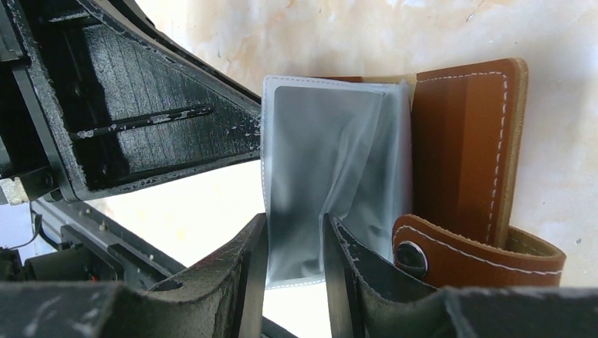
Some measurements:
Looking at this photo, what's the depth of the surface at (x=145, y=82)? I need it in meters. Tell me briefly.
In camera coordinates, the surface at (x=145, y=82) has a depth of 0.126 meters.
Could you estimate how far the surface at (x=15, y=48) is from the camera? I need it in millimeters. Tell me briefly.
Looking through the camera, the surface at (x=15, y=48) is about 108 millimeters away.
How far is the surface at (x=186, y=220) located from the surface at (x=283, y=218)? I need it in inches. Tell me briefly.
Straight-line distance, the surface at (x=186, y=220) to the surface at (x=283, y=218): 6.7 inches.
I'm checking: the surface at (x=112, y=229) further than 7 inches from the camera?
yes
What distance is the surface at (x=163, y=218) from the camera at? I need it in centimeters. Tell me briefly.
The camera sees the surface at (x=163, y=218) at a depth of 31.2 centimeters.
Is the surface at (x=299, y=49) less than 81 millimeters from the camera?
no
